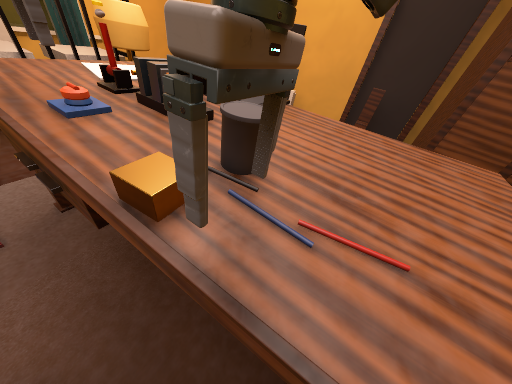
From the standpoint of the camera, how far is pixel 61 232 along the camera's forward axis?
3.484ft

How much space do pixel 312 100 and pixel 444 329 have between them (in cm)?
314.4

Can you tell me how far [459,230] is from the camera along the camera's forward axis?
0.397 m

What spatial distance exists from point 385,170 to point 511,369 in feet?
1.485

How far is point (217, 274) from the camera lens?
0.243 metres

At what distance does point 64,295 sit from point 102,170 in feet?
2.923

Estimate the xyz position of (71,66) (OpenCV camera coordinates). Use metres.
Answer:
(-0.878, -0.597, 0.895)

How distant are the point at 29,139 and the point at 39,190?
1336mm

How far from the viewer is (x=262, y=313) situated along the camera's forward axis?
21.7 centimetres

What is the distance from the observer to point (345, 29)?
7.586ft

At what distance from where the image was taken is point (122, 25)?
1501 mm

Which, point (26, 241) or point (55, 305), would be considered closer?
point (55, 305)

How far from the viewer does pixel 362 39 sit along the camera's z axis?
227.2cm

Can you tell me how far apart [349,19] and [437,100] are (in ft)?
4.615

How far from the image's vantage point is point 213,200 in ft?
1.139

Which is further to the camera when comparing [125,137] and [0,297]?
[0,297]

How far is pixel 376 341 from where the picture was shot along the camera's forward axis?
21.3cm

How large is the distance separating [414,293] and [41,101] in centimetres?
98.9

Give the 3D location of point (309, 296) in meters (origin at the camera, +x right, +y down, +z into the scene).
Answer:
(0.068, 0.134, 0.240)

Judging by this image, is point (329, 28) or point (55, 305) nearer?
point (55, 305)

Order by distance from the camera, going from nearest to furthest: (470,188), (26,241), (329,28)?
(470,188)
(26,241)
(329,28)

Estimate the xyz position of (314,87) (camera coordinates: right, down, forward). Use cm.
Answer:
(86.7, -154.9, 278.6)

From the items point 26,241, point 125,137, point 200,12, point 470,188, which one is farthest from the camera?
point 26,241
